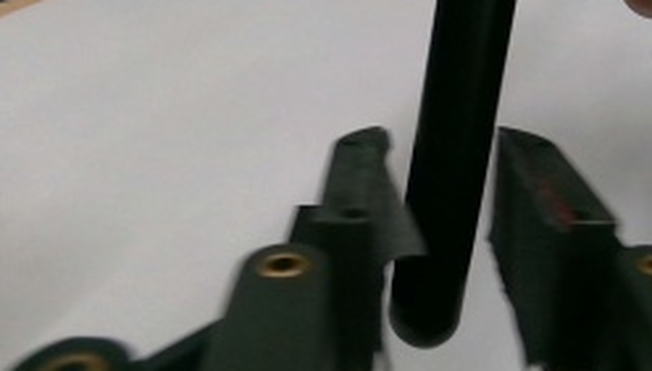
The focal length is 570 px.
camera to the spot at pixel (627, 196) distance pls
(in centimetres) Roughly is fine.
20
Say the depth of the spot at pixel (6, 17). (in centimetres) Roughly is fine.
41
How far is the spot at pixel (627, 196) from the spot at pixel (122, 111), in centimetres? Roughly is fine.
23
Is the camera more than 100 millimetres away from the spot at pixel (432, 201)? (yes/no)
No.
